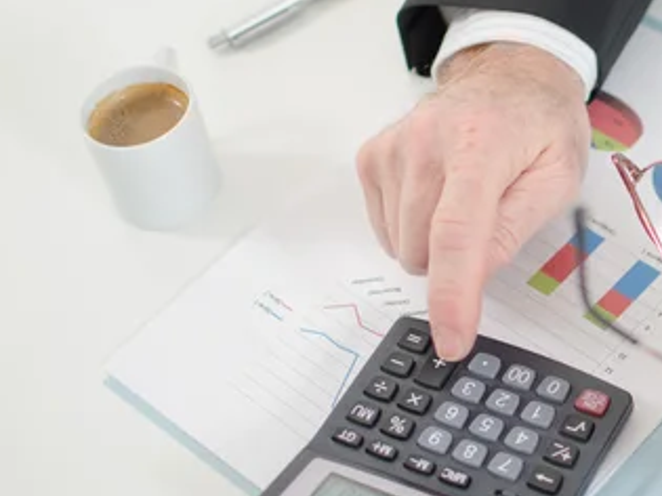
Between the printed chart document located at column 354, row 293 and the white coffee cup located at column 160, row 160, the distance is 11 cm.
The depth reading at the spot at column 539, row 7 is 94 cm.
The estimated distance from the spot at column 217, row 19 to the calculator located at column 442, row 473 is 32 cm.
